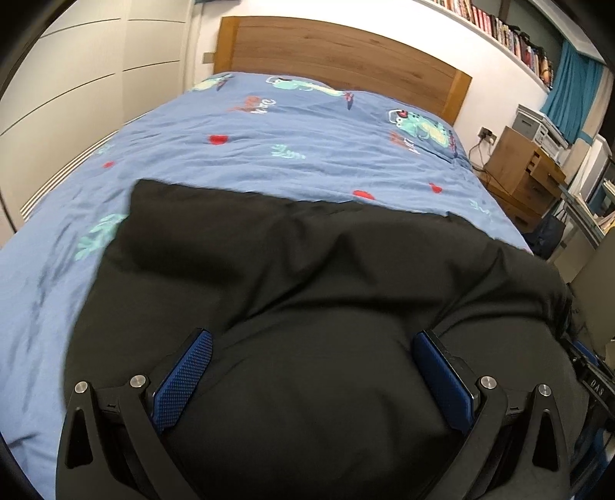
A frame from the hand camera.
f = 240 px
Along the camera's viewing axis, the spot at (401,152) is 63.6 centimeters out.
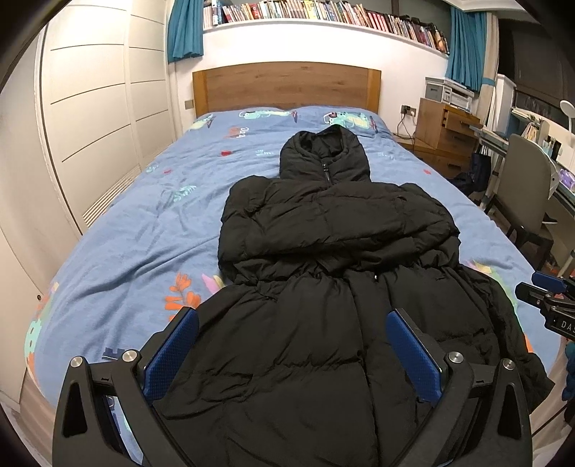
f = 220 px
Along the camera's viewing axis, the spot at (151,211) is 49.8 centimeters out.
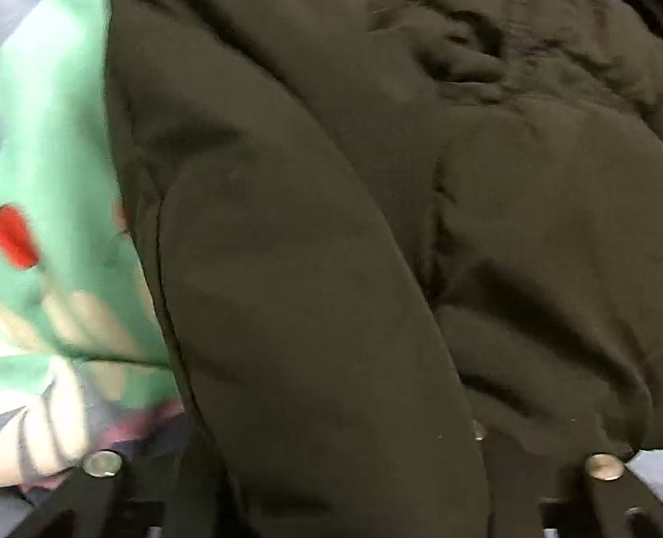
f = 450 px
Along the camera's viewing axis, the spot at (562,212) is 13.4 centimeters out.
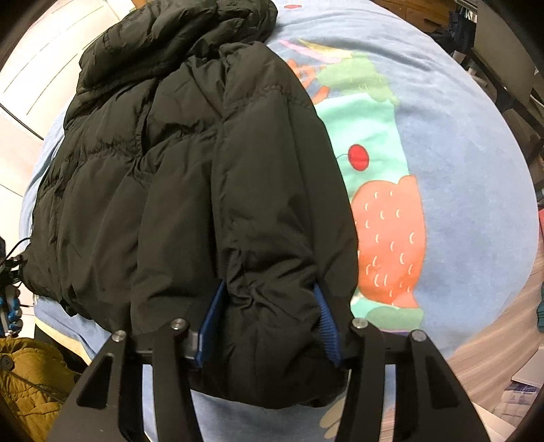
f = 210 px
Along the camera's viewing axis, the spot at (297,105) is 12.8 centimeters out.
